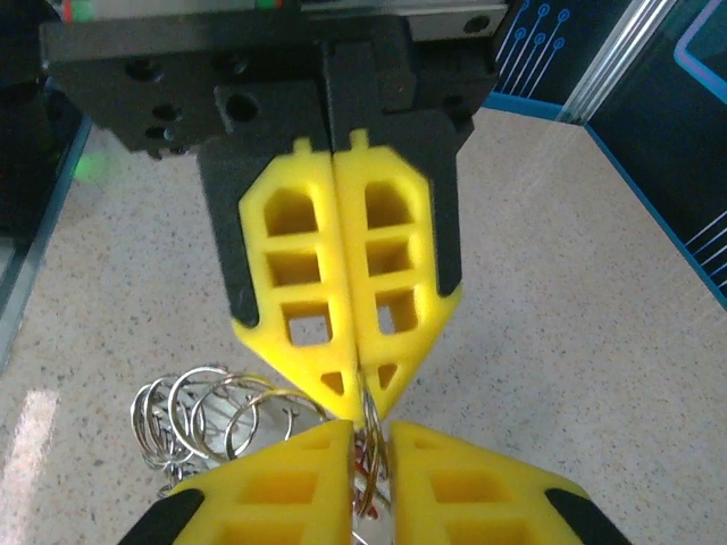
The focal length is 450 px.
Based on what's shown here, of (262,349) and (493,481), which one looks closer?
(493,481)

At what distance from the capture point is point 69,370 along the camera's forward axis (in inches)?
11.19

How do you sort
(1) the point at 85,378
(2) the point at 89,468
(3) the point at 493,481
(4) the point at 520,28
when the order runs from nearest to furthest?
(3) the point at 493,481 → (2) the point at 89,468 → (1) the point at 85,378 → (4) the point at 520,28

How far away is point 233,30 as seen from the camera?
85 mm

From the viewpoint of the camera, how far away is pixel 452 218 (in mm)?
96

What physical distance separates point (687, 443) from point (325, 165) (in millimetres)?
446

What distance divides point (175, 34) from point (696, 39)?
31.27 inches

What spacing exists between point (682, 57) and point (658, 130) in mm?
101

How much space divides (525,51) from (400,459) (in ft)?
2.624

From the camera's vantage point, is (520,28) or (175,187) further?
(520,28)

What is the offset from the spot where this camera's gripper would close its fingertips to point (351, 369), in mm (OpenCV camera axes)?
(-4, -14, 5)

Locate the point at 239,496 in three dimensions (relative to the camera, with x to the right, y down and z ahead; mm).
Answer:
(-19, 32, 65)

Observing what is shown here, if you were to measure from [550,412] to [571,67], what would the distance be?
64.2 cm

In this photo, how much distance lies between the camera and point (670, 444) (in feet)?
1.242

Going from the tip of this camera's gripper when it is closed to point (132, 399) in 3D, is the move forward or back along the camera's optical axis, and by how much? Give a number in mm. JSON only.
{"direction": "forward", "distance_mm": 190}

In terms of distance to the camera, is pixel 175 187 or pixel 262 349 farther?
pixel 175 187

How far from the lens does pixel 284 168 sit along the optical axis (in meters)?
0.088

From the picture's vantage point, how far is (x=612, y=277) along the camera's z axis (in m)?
0.507

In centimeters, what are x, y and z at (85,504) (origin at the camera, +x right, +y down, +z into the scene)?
(-15.4, 12.6, 24.3)

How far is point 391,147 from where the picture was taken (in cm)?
9.1

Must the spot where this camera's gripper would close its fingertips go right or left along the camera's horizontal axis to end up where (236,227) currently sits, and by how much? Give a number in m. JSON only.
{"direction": "left", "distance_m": 0.027}

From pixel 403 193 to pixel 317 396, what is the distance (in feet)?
0.158

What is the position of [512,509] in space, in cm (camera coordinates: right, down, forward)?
(2.0, 3.1, 5.9)

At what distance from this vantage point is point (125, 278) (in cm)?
33.6

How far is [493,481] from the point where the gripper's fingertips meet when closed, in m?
0.030

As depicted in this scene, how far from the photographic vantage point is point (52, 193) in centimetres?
36.8

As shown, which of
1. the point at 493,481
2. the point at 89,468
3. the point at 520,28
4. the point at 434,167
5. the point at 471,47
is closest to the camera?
the point at 493,481
